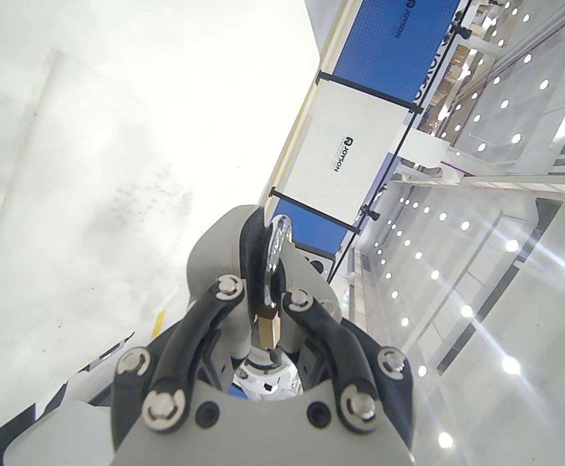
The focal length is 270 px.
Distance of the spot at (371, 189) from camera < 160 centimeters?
No
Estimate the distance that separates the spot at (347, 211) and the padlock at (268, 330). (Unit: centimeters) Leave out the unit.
313.3
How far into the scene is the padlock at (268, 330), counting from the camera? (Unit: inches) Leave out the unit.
4.6
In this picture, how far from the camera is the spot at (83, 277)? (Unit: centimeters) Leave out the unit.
26.1
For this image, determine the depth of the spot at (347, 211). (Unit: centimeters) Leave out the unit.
314.0
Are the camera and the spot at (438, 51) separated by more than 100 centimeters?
Yes
